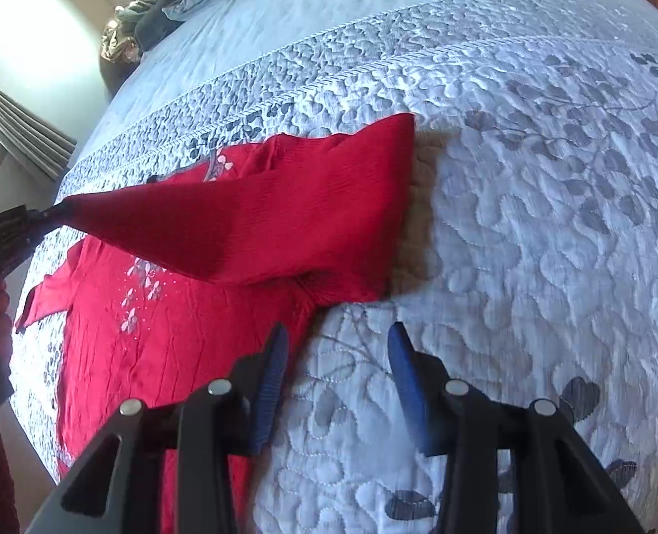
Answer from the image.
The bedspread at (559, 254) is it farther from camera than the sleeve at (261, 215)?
No
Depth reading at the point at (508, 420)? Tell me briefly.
Maybe 7 cm.
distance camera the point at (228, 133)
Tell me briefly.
Looks like 37 cm.
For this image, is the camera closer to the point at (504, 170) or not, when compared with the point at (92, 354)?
Yes
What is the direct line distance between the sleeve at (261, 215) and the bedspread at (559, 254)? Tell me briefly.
Just about 21 cm.
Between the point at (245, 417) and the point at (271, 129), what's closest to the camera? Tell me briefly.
The closer one is the point at (245, 417).
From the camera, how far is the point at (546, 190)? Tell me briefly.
15 cm from the camera.
